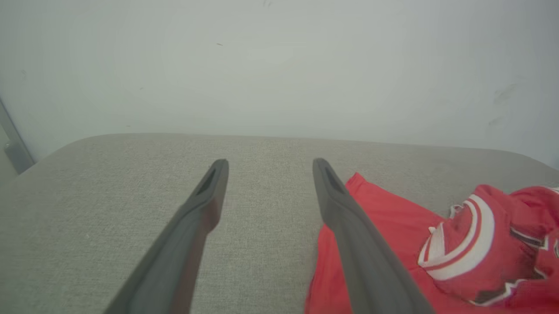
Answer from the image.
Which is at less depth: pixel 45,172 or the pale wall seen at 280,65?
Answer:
Pixel 45,172.
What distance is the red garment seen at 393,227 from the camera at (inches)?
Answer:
9.8in.
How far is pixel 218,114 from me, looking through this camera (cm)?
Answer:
59.1cm.
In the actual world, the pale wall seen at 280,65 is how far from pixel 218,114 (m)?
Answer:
0.211m.
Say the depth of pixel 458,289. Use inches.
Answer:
6.9in.
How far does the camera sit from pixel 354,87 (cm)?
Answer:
57.8cm.
